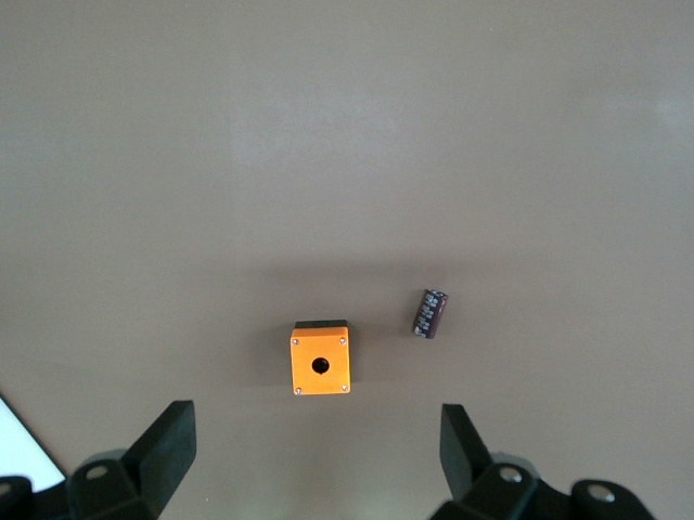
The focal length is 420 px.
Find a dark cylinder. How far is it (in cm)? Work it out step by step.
Position in the image: (431, 311)
Opposite edges: (421, 336), (437, 291)
Apparent size = √((437 − 421)² + (336 − 291)²) = 48 px
True size ≈ 6.4 cm
Distance = focal length × true size ÷ apparent size = 420 × 6.4 ÷ 48 = 56.0 cm
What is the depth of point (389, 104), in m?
0.53
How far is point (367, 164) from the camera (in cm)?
54.3
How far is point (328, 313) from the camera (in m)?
0.58
